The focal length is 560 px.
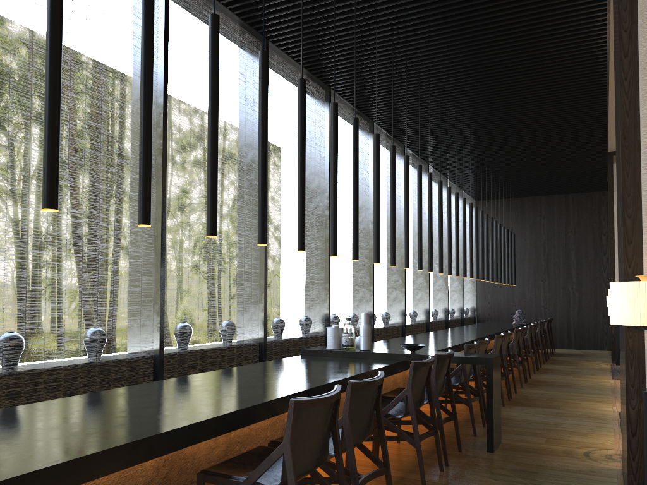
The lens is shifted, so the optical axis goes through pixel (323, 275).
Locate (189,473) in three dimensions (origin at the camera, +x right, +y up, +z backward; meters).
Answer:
(-0.68, -1.01, -2.86)

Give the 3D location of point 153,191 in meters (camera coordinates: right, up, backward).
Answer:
(-1.36, 0.67, -4.46)

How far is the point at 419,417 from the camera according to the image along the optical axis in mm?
4109

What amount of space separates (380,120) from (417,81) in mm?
1571

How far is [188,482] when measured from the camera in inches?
112

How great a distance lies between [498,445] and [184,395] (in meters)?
2.85

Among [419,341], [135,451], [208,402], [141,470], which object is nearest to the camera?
[135,451]

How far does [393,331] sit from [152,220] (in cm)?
573

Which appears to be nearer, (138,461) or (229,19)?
(138,461)

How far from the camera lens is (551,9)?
17.3 feet

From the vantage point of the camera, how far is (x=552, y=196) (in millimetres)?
14357

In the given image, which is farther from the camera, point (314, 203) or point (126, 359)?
point (314, 203)

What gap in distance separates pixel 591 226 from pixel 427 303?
570 centimetres

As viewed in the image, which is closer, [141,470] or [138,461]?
[138,461]

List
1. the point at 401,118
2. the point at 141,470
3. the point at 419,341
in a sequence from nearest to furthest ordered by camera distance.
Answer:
1. the point at 141,470
2. the point at 419,341
3. the point at 401,118

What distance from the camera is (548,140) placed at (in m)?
9.49

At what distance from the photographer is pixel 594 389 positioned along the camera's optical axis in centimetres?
769

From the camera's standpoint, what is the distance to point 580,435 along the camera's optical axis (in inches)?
201

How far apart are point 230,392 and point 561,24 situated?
191 inches

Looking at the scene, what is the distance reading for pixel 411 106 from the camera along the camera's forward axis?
307 inches

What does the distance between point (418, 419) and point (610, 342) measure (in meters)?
11.4

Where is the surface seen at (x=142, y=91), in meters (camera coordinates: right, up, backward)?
(-0.86, 0.88, -2.67)

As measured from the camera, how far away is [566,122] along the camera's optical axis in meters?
8.51
